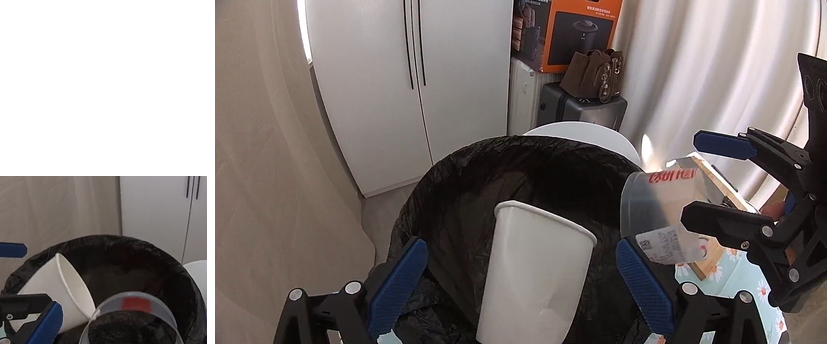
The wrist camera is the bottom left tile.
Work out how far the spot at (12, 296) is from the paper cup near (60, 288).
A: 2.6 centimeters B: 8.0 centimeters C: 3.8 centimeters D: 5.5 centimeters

D: 5.5 centimeters

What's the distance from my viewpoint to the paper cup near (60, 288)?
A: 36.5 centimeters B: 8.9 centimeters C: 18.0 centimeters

C: 18.0 centimeters

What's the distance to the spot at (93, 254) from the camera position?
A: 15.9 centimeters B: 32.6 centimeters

B: 32.6 centimeters

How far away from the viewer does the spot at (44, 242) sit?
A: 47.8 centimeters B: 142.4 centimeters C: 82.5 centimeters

C: 82.5 centimeters

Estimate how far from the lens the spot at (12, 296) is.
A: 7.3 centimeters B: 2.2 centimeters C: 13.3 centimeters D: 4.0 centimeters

C: 13.3 centimeters

